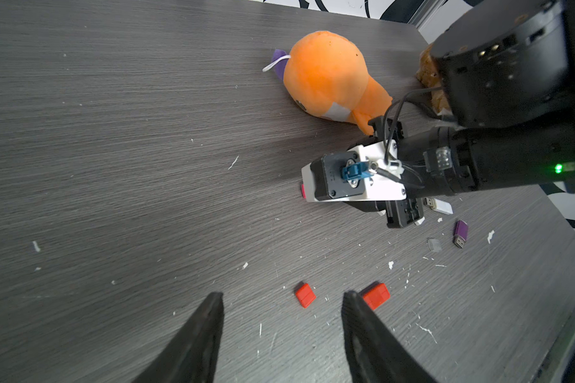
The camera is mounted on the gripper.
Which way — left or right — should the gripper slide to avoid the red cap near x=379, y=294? left
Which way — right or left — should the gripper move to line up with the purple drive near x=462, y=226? right
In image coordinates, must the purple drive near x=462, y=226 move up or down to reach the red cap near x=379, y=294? down
